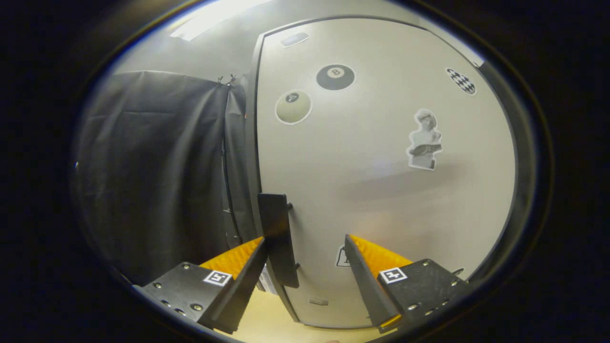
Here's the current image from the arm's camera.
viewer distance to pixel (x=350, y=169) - 15.6 centimetres
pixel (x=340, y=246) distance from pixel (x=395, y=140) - 14.7 centimetres
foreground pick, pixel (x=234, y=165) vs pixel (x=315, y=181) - pixel (x=315, y=181)
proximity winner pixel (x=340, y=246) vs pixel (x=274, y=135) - pixel (x=340, y=246)
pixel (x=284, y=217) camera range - 13.5 centimetres
